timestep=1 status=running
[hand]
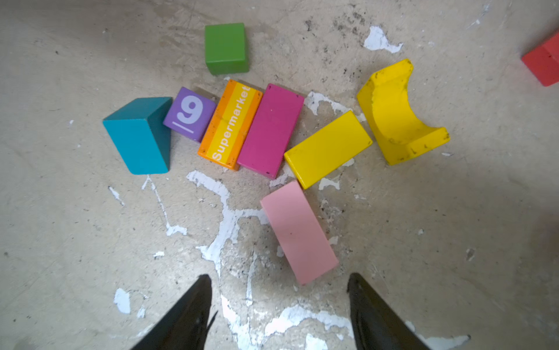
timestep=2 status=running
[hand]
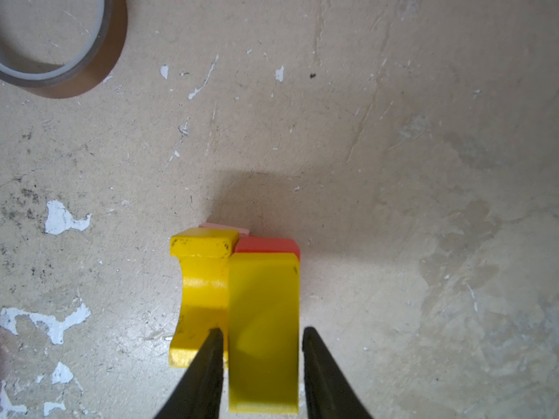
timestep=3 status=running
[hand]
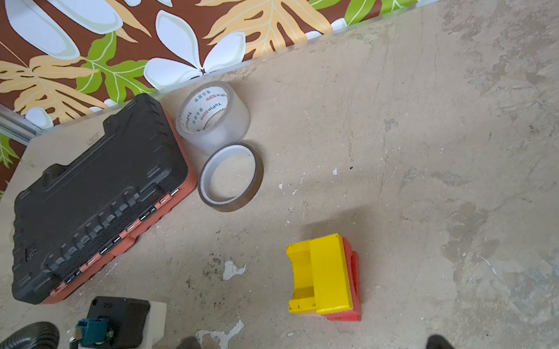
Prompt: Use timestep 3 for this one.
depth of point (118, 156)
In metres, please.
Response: Approx. 0.442 m.

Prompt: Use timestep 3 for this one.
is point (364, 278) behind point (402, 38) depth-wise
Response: No.

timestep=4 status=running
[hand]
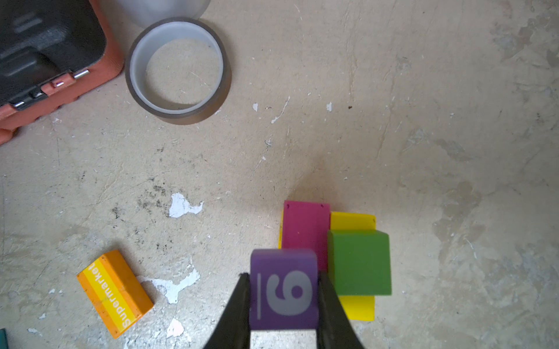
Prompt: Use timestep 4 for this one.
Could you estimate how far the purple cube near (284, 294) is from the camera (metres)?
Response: Approx. 0.084 m.

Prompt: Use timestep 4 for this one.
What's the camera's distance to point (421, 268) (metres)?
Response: Approx. 0.177 m.

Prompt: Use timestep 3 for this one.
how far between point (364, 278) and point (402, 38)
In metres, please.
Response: Approx. 0.309 m.

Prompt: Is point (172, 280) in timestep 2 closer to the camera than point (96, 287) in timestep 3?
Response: Yes.

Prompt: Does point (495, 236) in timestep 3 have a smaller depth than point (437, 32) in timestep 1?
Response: No.

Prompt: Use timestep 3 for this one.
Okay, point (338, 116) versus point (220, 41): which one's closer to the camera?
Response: Point (338, 116).

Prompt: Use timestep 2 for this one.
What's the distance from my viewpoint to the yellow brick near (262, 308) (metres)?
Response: Approx. 0.091 m.

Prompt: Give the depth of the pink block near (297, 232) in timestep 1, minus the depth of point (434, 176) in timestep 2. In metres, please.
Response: -0.021 m.

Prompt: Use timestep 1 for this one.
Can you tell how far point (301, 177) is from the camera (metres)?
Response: Approx. 0.137 m.

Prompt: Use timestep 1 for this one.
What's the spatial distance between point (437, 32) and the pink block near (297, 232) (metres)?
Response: Approx. 0.193 m.

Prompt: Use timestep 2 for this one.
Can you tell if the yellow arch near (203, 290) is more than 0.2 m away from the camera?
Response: No.

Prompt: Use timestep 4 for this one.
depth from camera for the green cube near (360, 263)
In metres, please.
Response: Approx. 0.107 m.

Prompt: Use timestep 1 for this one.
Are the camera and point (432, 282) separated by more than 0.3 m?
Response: No.

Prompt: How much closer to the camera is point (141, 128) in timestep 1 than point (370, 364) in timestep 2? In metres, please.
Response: 0.027 m.

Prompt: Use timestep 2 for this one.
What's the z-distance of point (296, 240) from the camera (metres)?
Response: Approx. 0.151 m.

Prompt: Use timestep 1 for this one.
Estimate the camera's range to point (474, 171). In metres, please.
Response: Approx. 0.151 m.

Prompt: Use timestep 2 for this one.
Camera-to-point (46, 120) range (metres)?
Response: Approx. 0.139 m.

